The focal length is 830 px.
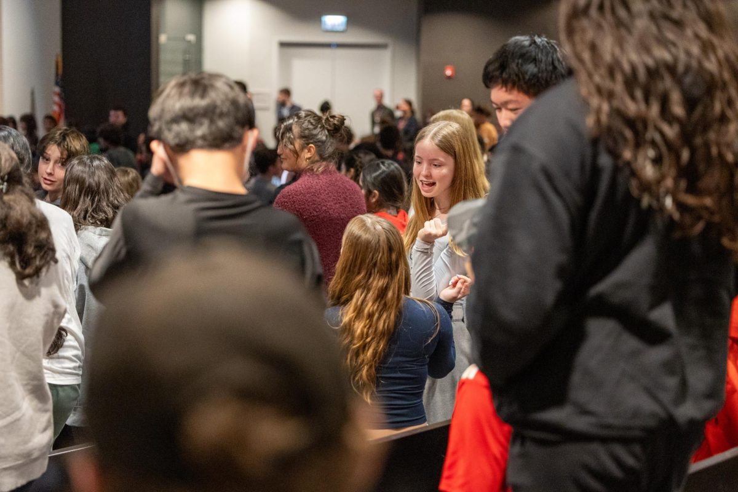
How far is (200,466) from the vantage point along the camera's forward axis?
0.59 metres

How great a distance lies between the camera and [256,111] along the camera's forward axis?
14.8m

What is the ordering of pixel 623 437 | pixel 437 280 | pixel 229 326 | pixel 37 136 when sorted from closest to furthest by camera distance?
pixel 229 326 < pixel 623 437 < pixel 437 280 < pixel 37 136

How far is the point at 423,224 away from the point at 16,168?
5.84 ft

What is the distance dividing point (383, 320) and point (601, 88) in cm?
161

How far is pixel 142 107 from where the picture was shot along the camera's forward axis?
1227 centimetres

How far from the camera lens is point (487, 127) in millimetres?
8727

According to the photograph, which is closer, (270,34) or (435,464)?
(435,464)

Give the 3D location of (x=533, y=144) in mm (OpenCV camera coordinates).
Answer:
(232, -144, 1172)

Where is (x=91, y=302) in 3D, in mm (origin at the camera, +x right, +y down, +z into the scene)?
(-1062, 215, 3176)

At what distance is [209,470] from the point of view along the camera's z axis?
0.59m

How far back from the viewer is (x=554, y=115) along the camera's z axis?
3.91 feet

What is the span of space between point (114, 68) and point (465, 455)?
38.4ft

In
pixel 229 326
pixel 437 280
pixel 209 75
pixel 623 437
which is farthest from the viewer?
pixel 437 280

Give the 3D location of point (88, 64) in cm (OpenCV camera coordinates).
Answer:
(-411, -265, 1215)

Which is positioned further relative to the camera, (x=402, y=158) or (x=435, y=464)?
(x=402, y=158)

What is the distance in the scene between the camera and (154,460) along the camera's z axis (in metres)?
0.60

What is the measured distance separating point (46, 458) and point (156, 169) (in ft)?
2.67

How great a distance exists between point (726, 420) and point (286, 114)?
11.9 meters

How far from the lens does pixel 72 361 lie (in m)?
2.72

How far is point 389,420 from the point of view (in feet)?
9.05

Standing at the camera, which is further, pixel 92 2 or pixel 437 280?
pixel 92 2

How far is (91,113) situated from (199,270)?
41.0 ft
